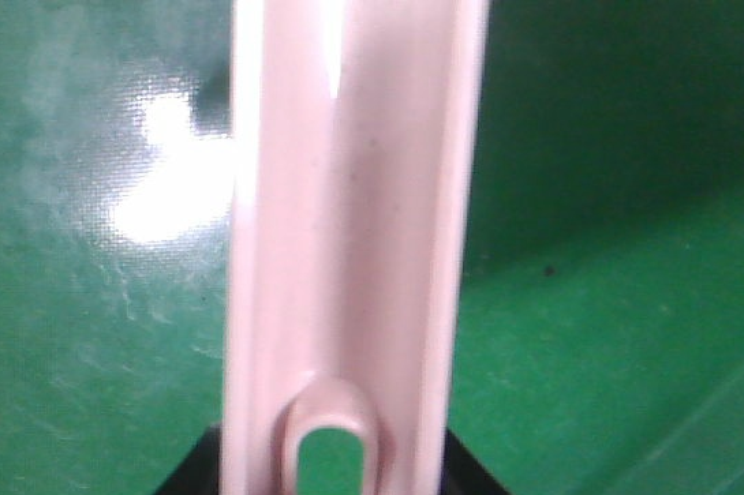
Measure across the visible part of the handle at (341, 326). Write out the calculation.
Physical size ≈ 3.3 cm
Opposite edges: (228, 323), (453, 330)
Apparent size = √((453 − 228)² + (330 − 323)²) = 225 px
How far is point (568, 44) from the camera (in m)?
0.15
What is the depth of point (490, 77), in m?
0.15
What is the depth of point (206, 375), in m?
0.19
